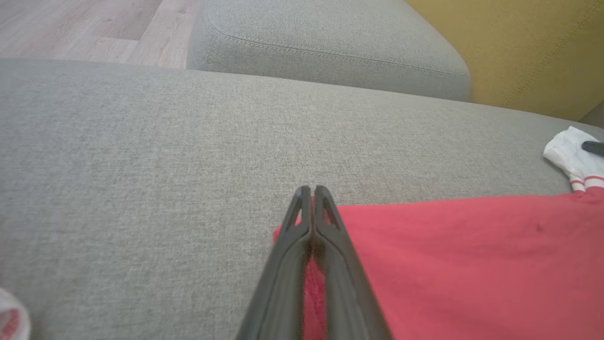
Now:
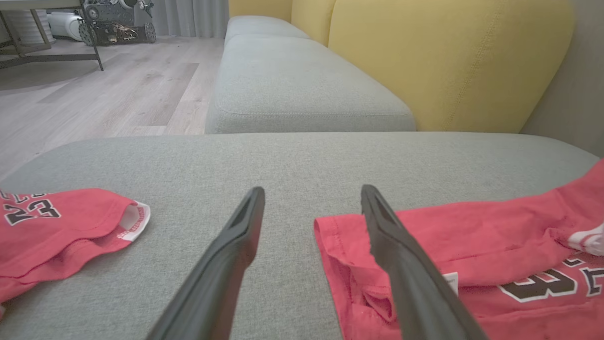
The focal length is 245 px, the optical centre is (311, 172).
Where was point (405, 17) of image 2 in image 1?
out of view
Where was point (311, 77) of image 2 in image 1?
out of view
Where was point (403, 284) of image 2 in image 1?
on the gripper
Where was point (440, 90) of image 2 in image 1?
[518, 48]
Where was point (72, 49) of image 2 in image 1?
out of view
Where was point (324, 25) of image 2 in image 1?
out of view
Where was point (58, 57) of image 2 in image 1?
out of view
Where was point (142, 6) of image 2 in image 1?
out of view
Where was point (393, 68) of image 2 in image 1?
[449, 5]
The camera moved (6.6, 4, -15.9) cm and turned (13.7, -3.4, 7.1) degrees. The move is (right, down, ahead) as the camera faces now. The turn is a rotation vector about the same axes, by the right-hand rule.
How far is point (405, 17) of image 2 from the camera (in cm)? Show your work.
Match in image 1: out of view, so can't triangulate
Estimated depth: about 77.8 cm
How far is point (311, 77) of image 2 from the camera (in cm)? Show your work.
Match in image 1: out of view, so can't triangulate
Estimated depth: about 71.9 cm
